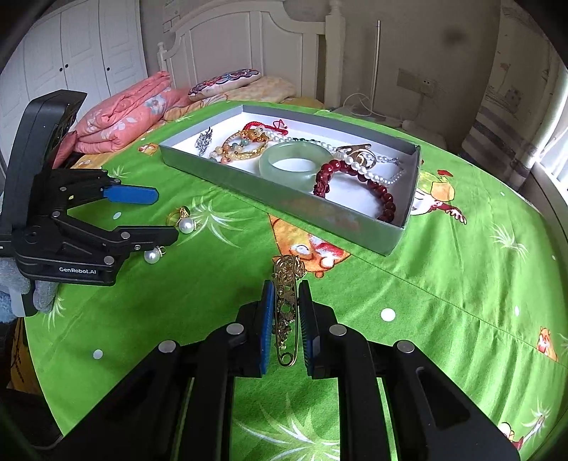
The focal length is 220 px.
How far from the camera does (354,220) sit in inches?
5.82

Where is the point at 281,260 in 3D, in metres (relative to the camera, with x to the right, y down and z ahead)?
(-0.003, 0.016, 0.139)

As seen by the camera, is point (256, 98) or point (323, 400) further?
point (256, 98)

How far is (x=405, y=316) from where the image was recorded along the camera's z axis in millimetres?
122

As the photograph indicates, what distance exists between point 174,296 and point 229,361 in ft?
0.316

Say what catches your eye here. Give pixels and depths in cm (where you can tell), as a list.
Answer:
- gold brooch pin [285,308]: 11.3 cm
- folded pink quilt [124,113]: 72.2 cm
- pearl necklace [366,171]
- white headboard [256,46]

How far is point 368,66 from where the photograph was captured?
2.353 ft

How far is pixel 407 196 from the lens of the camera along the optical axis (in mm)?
178

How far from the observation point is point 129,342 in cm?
11.0

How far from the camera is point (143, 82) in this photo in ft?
2.617

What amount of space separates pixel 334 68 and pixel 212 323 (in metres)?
1.083

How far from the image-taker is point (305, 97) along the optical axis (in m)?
0.942

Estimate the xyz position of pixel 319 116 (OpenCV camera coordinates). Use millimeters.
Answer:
(48, -168, 277)

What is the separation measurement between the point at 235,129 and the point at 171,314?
28.5 centimetres

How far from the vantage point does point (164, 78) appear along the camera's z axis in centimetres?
87.8

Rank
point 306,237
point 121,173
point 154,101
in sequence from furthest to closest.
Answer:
point 154,101 → point 121,173 → point 306,237

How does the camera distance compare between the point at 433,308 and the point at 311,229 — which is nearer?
the point at 433,308

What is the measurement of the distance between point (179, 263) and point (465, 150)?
82.7 centimetres
